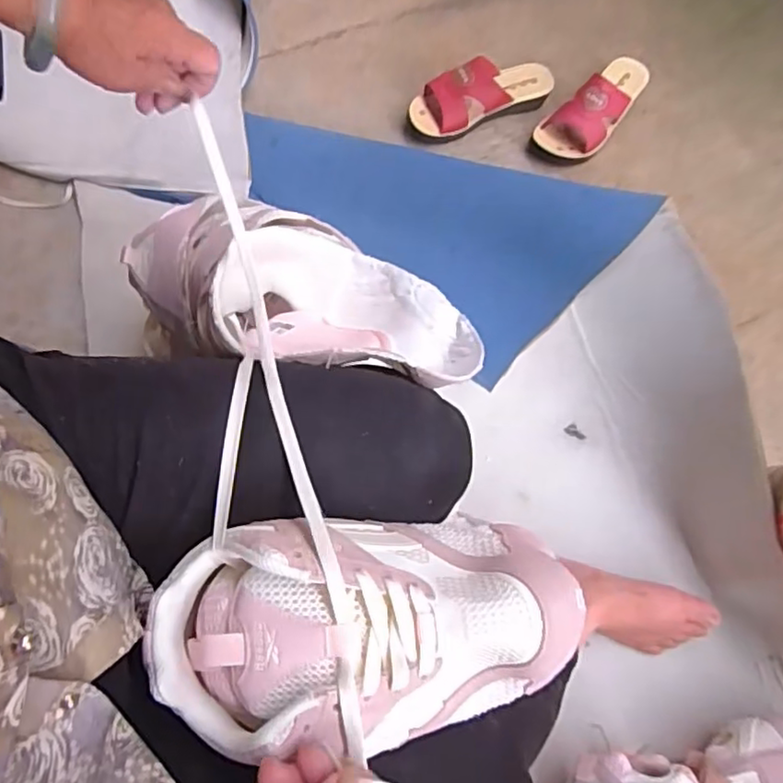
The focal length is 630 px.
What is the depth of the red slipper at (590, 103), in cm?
91.7
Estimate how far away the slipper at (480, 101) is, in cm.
92.2
